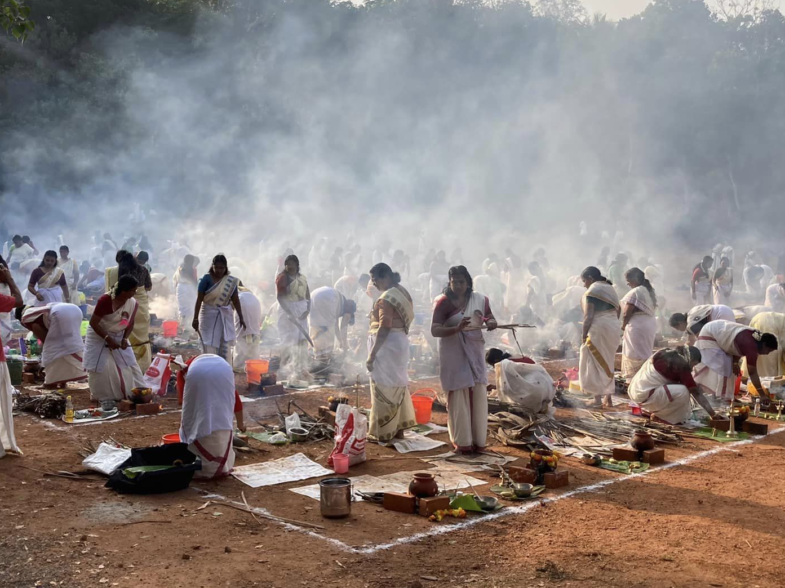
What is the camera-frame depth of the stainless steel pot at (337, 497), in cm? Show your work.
Opposite edges: (335, 477), (335, 518)
Physical size across the line of sight ~ 29.5 cm
Size in pixels = 518 - 477 = 41 px
Focal length ~ 810 px
Depth = focal length * physical size / size in pixels = 810 * 29.5 / 41 = 582.8 cm
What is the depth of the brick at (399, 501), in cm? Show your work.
Opposite edges: (382, 501), (416, 504)
Physical size across the line of sight ~ 25.4 cm
Size in pixels = sqrt((416 - 382)**2 + (504 - 501)**2) = 34 px
Depth = focal length * physical size / size in pixels = 810 * 25.4 / 34 = 605.1 cm
